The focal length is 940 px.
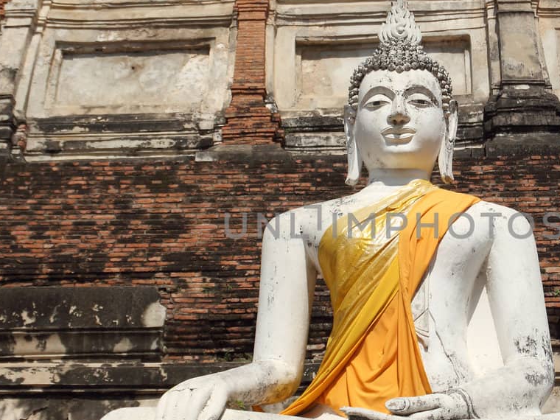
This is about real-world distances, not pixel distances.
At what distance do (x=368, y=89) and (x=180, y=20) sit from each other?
7097mm

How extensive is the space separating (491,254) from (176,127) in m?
6.77

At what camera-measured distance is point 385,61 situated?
4.09m

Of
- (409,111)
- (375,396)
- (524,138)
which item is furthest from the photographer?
(524,138)

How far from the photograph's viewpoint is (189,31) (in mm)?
10840

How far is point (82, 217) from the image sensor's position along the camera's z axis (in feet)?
23.9

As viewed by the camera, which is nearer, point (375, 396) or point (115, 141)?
point (375, 396)

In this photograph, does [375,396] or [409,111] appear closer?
[375,396]

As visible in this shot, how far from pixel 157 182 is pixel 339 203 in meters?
3.80

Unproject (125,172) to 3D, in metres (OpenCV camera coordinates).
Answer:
(-1.22, -0.30, 7.70)

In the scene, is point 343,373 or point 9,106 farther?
point 9,106

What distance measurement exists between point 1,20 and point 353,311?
8551 mm

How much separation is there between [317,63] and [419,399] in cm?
797

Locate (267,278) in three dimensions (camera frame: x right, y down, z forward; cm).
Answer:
(-5, 28, 383)

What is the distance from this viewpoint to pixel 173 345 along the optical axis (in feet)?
20.7

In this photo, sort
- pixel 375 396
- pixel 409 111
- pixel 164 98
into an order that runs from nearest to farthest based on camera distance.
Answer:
pixel 375 396, pixel 409 111, pixel 164 98

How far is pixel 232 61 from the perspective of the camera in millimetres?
10508

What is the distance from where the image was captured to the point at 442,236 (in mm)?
3631

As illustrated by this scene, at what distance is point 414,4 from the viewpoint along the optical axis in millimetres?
10526

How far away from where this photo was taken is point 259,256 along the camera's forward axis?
6784mm

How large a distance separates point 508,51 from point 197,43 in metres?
3.51

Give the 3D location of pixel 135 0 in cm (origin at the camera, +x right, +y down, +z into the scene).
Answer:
(-165, -241, 1109)

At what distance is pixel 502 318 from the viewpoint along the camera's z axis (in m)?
3.51
